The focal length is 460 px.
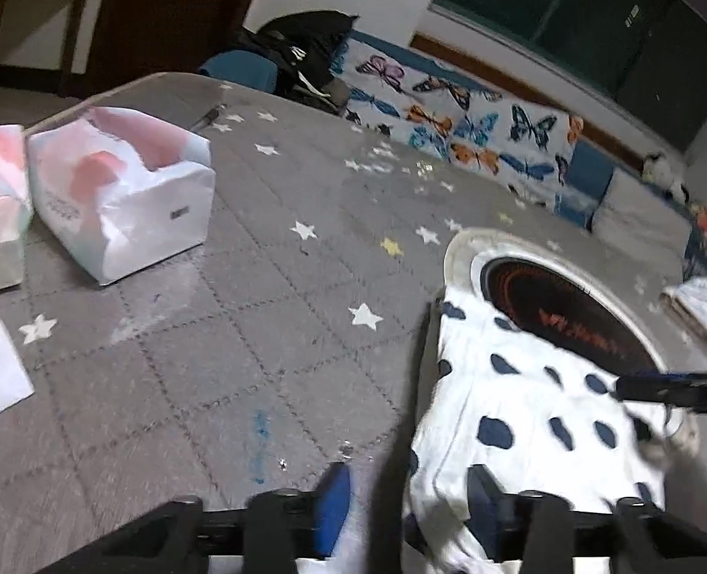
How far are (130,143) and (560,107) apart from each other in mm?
2781

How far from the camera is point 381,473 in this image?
8.22 inches

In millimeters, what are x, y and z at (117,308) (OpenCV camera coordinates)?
(-131, 7, 233)

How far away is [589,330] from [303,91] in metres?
1.378

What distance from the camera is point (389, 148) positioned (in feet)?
2.036

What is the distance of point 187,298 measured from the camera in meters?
0.259

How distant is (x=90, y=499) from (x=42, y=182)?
0.195 metres

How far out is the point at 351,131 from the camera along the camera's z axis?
0.624m

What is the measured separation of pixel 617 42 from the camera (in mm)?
2295

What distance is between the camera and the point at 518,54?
2.349 meters

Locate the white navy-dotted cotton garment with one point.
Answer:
(536, 423)

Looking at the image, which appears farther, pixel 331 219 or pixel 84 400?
pixel 331 219

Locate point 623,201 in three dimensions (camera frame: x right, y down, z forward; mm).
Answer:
(1304, -470, 1988)

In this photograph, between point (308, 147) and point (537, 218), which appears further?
point (537, 218)

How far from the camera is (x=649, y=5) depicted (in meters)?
2.091

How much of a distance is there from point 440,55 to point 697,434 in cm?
234.1

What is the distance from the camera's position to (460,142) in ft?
6.187

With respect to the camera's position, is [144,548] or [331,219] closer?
[144,548]

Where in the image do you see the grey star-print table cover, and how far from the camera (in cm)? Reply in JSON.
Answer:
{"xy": [233, 312], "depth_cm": 26.3}
